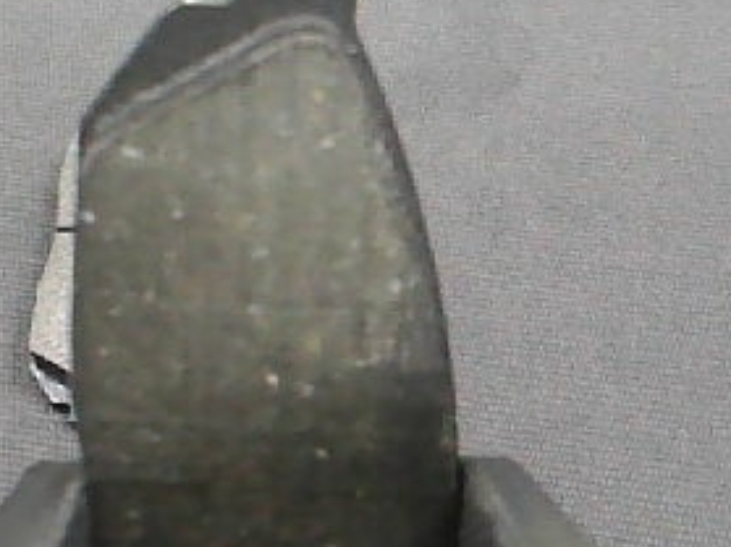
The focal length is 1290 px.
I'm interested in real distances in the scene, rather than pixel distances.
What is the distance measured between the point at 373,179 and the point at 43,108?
1.076ft

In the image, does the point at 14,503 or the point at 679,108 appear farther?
the point at 679,108

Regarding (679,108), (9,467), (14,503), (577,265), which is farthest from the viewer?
(679,108)

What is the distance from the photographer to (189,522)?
4.57 inches

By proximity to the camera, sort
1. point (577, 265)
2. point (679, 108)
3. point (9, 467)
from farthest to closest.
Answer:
point (679, 108), point (577, 265), point (9, 467)

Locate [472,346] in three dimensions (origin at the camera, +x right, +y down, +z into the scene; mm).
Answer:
(30, 21, 367)

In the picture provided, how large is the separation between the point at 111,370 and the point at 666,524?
0.816 ft

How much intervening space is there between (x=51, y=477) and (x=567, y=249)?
0.293 metres

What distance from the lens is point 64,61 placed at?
0.436m

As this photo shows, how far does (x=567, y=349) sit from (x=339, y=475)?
0.845ft

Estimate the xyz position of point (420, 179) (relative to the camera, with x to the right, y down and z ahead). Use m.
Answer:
(0.017, -0.030, 0.404)

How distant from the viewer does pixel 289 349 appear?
114mm

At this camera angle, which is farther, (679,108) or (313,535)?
(679,108)

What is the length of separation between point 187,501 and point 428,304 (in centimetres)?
2.8

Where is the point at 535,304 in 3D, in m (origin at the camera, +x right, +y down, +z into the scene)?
(0.049, 0.009, 0.376)

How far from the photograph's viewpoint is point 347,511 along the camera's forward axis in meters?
0.117

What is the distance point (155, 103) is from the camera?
11.5 cm

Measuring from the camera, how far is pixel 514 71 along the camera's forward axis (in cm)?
43.3

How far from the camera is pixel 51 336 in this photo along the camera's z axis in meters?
0.351

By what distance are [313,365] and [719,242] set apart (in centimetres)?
29.6

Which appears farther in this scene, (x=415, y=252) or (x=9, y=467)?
(x=9, y=467)

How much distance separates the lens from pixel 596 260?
38.5 centimetres

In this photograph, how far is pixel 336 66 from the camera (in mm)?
117
